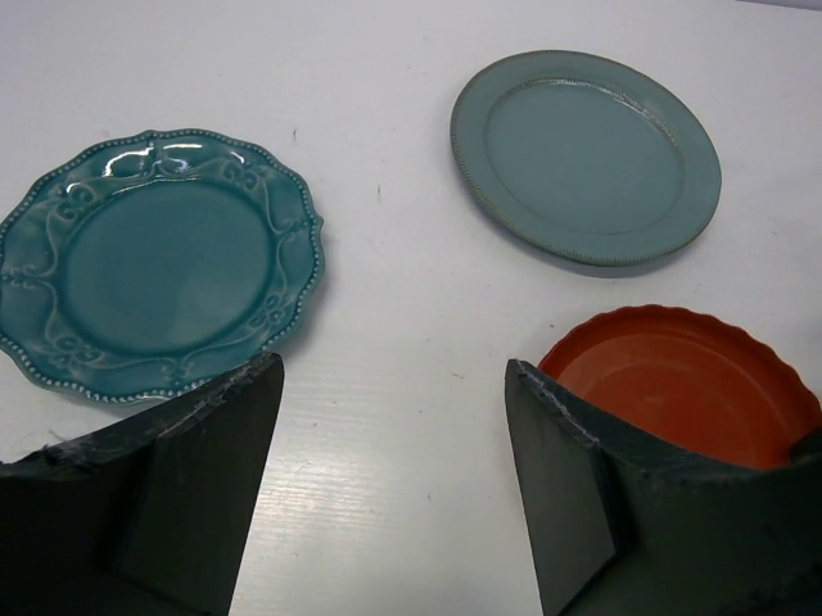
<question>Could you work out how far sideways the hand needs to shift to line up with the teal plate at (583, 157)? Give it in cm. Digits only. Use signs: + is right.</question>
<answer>+14.3</answer>
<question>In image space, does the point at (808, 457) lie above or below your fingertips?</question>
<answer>below</answer>
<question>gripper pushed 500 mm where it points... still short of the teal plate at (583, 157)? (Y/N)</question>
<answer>N</answer>
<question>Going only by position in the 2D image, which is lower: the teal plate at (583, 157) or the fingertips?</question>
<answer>the fingertips</answer>
